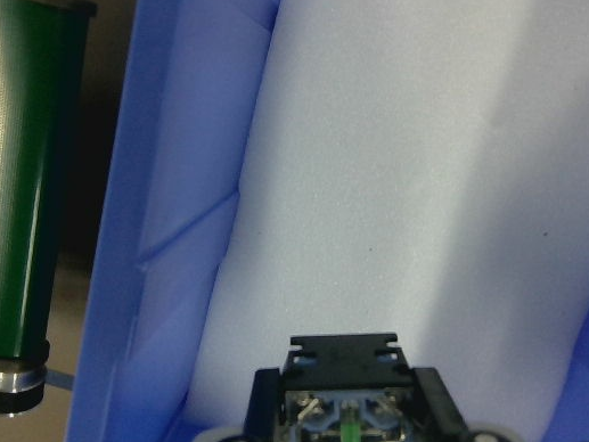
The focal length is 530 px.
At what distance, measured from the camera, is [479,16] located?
219 mm

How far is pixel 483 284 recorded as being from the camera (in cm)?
24.6

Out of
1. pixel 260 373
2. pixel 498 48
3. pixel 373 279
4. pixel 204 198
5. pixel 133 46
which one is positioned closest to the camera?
pixel 133 46

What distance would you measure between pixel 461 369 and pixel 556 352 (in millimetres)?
45

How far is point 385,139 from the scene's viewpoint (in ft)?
0.772

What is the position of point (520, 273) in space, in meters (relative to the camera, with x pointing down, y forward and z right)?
(0.025, 0.243, 0.104)

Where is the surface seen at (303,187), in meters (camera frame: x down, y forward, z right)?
(-0.016, 0.244, 0.004)

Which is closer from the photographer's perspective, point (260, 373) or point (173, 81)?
point (173, 81)

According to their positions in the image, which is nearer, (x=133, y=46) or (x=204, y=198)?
(x=133, y=46)

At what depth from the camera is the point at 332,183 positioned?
242 millimetres

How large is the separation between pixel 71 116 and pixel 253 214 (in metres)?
0.088

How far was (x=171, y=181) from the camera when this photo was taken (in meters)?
0.153

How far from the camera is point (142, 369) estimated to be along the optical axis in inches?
6.76

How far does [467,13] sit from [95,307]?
0.184 metres

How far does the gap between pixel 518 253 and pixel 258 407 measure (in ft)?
0.518

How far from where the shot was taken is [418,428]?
5.68 inches

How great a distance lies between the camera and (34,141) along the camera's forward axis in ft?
0.693

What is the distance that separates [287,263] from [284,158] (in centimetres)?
5.0

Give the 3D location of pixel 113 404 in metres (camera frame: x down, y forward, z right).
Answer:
(0.053, 0.155, -0.053)

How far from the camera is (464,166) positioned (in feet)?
0.770

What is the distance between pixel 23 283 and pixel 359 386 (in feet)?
0.516

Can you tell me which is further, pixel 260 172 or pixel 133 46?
pixel 260 172

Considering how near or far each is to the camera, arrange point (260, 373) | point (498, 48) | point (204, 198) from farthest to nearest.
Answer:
point (498, 48), point (204, 198), point (260, 373)
